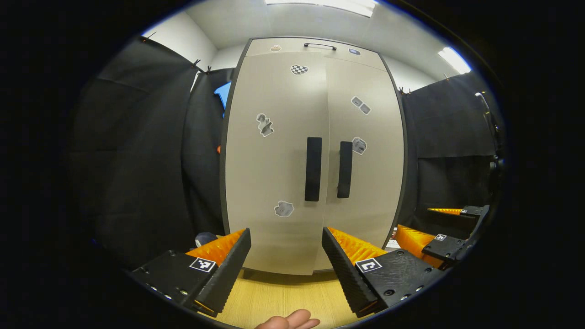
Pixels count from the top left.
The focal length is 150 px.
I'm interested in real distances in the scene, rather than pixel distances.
the spot at pixel <189, 107> → the spot at pixel <399, 183> length: 41 inches
range to the spot at pixel <186, 97>: 24 inches
the spot at pixel <189, 107> observed depth: 26 inches
distance from camera to the spot at pixel <298, 96>: 9 inches
estimated depth of the spot at pixel <343, 265>: 3 inches
farther from lens, the spot at pixel <346, 267> or the spot at pixel <399, 183>: The spot at pixel <399, 183>
distance the spot at pixel <343, 265> to the spot at pixel <186, 97>: 40 inches
the spot at pixel <374, 233> range from camera: 10 inches
